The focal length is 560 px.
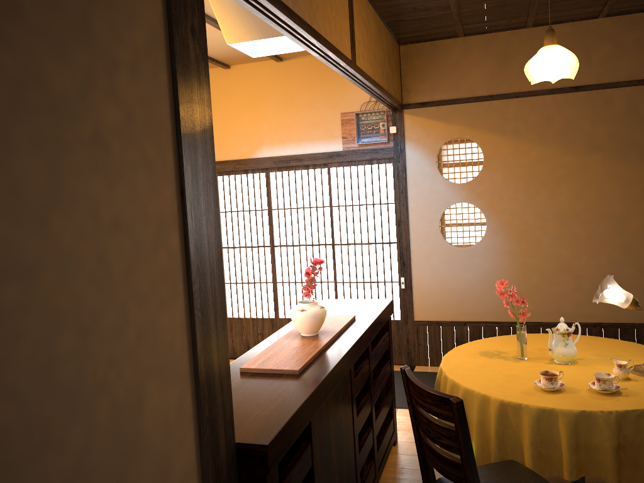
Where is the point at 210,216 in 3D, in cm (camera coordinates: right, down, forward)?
(-32, -3, 161)

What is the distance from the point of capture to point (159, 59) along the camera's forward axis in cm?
141

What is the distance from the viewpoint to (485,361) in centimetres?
318

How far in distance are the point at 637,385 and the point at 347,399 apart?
4.60 ft

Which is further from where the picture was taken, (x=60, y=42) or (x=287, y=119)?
(x=287, y=119)

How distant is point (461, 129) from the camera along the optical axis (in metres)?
5.08

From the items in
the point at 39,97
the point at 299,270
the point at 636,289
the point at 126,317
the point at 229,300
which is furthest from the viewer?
the point at 229,300

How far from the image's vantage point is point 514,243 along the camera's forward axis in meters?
5.02

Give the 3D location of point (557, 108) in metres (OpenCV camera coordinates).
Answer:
(2.04, -1.01, 4.83)

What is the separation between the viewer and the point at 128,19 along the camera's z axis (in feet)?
4.26

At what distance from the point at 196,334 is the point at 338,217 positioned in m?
5.98

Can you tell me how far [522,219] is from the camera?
498 centimetres

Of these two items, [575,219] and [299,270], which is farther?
[299,270]

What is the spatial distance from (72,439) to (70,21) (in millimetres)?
824

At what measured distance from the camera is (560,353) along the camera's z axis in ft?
9.99

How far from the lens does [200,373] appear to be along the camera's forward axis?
1515mm

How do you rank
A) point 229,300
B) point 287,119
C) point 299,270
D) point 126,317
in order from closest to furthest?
1. point 126,317
2. point 287,119
3. point 299,270
4. point 229,300

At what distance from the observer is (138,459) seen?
4.16 ft

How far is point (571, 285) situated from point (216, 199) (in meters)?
4.15

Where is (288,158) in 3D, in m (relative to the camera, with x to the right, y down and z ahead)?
(-0.33, -0.67, 5.58)

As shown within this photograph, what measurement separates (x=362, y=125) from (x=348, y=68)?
79.2 inches

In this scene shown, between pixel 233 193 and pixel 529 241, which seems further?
pixel 233 193

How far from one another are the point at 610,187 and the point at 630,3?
147cm
